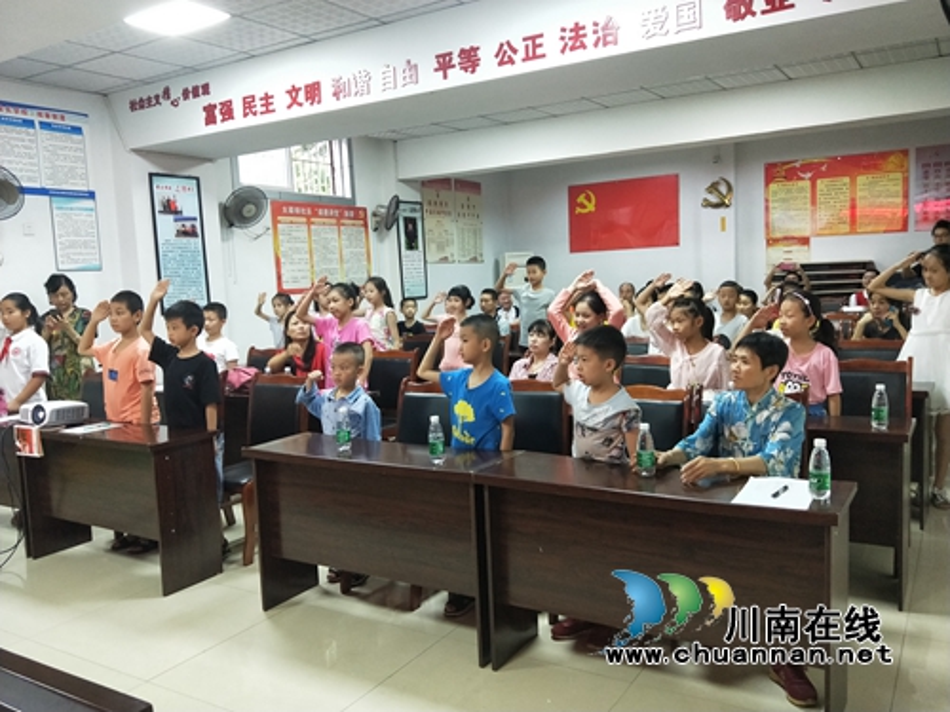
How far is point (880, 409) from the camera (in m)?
2.929
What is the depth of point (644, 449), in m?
2.373
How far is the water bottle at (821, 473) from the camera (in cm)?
205.4
